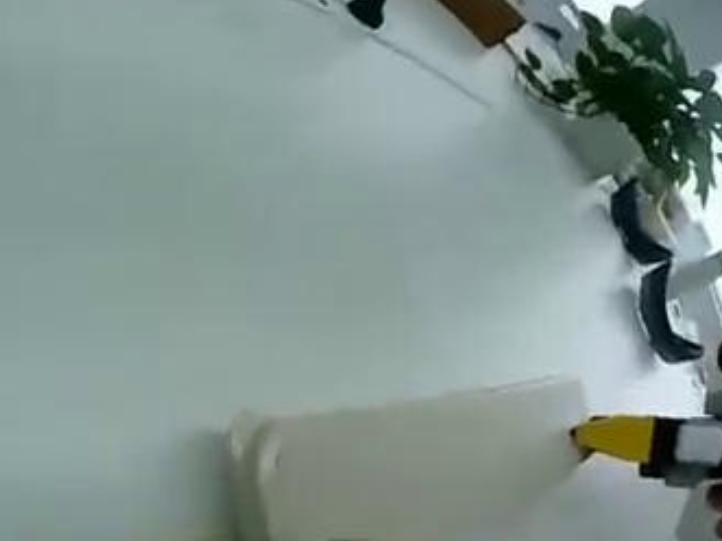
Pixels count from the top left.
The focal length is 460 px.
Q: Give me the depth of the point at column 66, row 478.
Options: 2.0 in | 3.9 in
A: 3.9 in
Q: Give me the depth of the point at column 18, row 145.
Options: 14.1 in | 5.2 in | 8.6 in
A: 5.2 in
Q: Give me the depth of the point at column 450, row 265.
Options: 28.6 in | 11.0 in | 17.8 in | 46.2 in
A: 11.0 in
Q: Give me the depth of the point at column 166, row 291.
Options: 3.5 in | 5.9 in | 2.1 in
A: 5.9 in
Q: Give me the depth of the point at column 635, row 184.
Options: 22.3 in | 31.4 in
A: 31.4 in
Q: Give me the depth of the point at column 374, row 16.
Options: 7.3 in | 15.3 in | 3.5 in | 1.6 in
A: 15.3 in
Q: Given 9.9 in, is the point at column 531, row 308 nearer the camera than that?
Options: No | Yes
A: No
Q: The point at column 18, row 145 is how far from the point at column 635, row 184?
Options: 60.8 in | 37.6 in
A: 37.6 in
